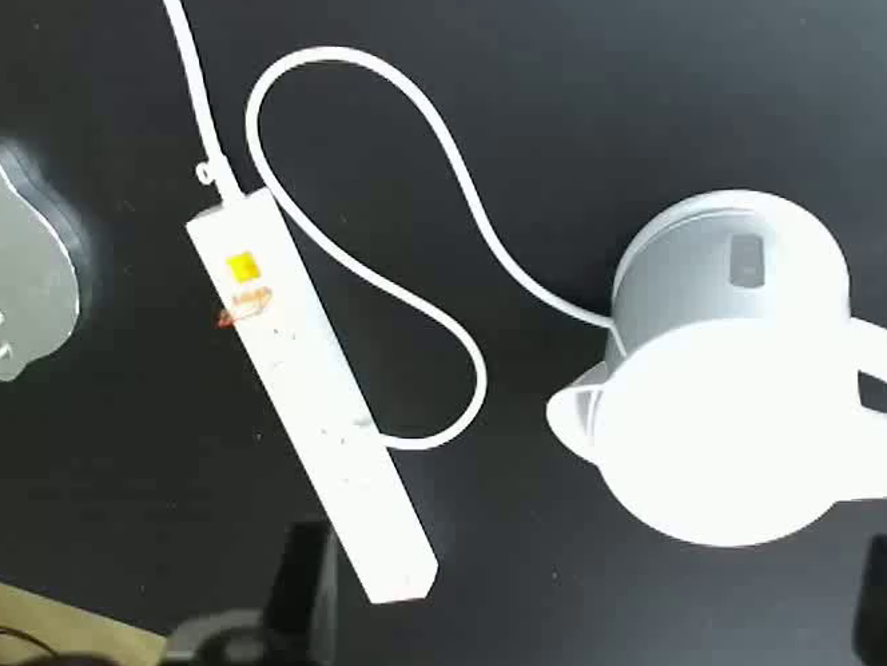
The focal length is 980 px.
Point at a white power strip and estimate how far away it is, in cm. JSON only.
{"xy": [313, 393], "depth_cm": 69.3}
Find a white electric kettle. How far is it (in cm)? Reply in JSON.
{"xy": [720, 425], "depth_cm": 45.8}
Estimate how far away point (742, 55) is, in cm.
53.7
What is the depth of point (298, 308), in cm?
67.8
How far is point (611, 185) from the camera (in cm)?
59.3
